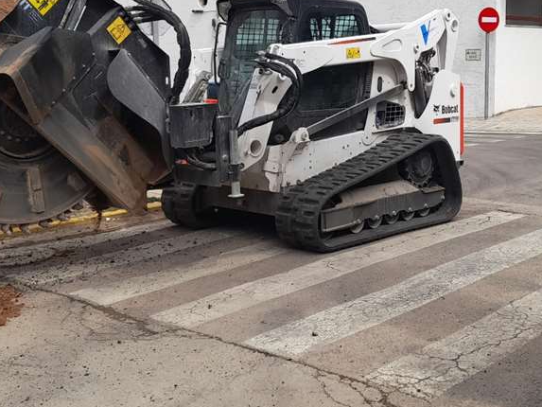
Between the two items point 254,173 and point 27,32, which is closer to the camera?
point 27,32

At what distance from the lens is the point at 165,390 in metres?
4.56

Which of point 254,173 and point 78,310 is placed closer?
point 78,310

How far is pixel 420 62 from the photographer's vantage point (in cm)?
853

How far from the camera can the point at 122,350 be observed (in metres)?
5.16

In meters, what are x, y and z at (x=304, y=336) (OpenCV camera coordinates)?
(0.22, 0.86, 5.32)

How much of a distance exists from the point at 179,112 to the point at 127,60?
56cm

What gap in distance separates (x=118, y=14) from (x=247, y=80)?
1.78 metres

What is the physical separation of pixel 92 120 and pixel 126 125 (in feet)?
1.03

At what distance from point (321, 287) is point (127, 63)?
2262 millimetres

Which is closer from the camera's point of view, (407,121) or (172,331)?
(172,331)

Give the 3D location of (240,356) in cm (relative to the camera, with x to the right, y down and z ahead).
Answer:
(-18, 92, 501)

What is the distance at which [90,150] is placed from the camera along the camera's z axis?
579 centimetres

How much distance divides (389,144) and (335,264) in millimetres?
1782

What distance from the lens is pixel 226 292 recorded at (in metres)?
6.28

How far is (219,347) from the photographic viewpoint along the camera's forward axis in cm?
516

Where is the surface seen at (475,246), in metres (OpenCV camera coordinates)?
(1.94, 0.41, 7.56)

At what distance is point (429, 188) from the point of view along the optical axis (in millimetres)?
8503

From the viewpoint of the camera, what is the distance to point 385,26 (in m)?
8.95

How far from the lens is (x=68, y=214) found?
644cm

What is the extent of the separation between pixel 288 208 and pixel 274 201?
386 mm

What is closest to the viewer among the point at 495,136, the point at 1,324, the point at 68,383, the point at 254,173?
the point at 68,383

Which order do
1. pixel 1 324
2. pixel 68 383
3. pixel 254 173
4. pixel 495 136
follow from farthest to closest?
pixel 495 136, pixel 254 173, pixel 1 324, pixel 68 383
